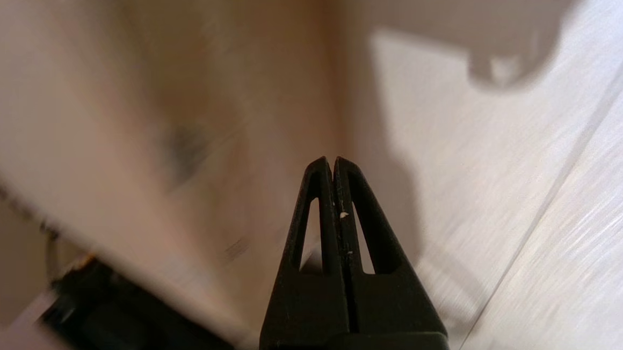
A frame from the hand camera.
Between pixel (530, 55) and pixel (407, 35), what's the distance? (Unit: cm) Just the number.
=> 6.6
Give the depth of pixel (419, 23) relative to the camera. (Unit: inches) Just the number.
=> 7.9
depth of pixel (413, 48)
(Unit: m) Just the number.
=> 0.213
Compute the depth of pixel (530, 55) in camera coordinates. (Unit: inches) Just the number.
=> 7.3
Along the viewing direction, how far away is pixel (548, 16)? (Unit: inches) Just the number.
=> 6.7
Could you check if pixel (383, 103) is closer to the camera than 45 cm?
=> yes
